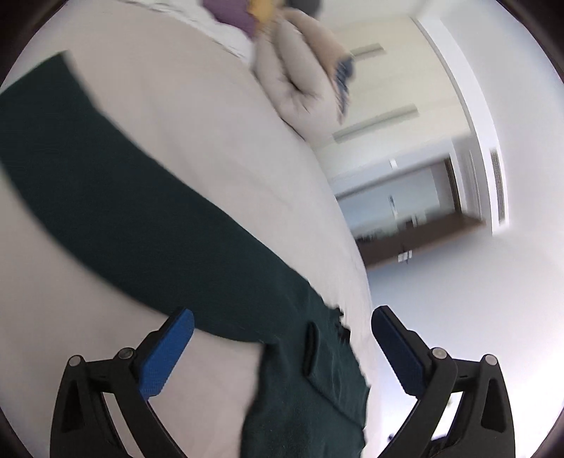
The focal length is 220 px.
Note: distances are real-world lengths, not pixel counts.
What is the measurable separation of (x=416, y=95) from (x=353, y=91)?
86.8 centimetres

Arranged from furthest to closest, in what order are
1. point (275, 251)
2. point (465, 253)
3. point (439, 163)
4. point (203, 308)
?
1. point (439, 163)
2. point (465, 253)
3. point (275, 251)
4. point (203, 308)

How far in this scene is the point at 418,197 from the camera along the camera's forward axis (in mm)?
3165

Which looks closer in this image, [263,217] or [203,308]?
[203,308]

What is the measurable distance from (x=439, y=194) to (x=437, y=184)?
0.206 meters

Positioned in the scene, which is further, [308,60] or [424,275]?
[424,275]

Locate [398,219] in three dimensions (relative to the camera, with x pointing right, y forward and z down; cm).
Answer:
(215.9, 348.8, -44.4)

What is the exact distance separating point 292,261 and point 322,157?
2.562 m

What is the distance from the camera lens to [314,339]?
32.5 cm

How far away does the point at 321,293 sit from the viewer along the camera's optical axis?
0.468m

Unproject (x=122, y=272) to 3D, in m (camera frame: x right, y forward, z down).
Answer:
(-0.108, 0.122, 0.020)

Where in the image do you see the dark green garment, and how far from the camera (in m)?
(141, 218), 0.149 m

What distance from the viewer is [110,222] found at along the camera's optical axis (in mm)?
122

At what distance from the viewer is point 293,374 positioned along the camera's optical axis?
0.255 m

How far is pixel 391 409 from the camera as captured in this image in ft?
3.621

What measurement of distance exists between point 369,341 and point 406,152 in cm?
251.5

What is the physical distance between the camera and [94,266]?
0.339 feet

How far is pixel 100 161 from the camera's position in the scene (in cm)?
12.2
